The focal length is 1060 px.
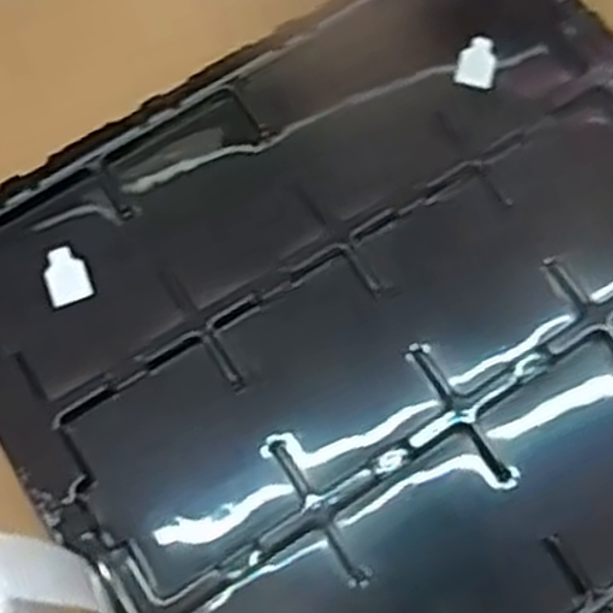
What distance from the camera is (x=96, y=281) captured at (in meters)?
0.539

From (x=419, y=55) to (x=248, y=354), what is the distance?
0.615 ft

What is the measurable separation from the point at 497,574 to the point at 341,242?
6.84 inches

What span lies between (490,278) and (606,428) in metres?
0.093

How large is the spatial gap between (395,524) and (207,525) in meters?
0.087

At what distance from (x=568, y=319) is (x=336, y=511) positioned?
148 mm

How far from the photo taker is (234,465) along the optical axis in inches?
20.10

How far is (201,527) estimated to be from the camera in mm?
499

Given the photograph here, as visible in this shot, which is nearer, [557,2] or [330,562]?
[330,562]

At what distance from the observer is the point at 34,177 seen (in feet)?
1.783

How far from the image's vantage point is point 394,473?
50.5 centimetres

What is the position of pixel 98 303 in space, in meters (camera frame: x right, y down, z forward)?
(-0.104, -0.002, 0.538)

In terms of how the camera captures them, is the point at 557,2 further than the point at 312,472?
Yes

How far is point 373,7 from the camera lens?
0.563 metres

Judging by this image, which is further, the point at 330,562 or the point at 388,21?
the point at 388,21

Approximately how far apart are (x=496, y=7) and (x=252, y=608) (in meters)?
0.336

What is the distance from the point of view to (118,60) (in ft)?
1.914

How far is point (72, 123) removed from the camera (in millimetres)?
566

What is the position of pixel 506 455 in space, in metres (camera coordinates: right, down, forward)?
(0.095, 0.071, 0.506)

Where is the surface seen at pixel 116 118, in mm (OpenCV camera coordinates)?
(-101, -101, 565)

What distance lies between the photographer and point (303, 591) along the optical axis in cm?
49.1
